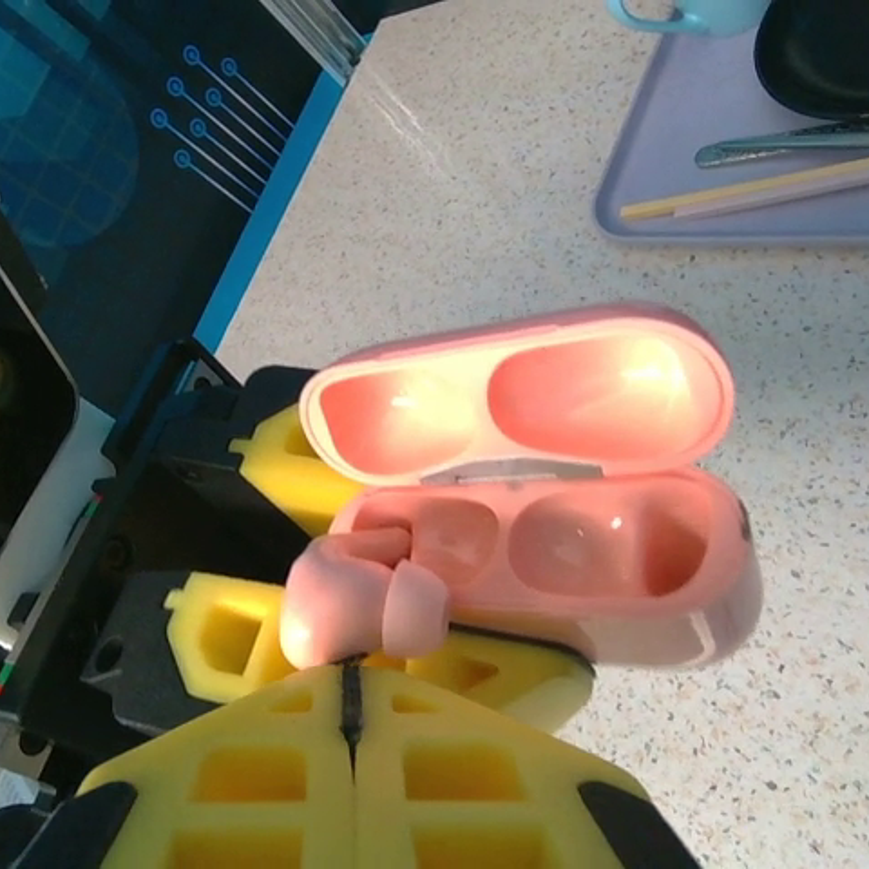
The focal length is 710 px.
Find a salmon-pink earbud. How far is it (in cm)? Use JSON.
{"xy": [361, 607], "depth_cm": 9.2}
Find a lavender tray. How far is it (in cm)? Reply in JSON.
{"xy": [777, 221], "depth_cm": 37.7}
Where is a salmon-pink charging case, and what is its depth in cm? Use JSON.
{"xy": [614, 553], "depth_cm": 9.5}
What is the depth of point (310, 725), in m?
0.073
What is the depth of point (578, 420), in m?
0.094
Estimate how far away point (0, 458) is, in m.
0.132
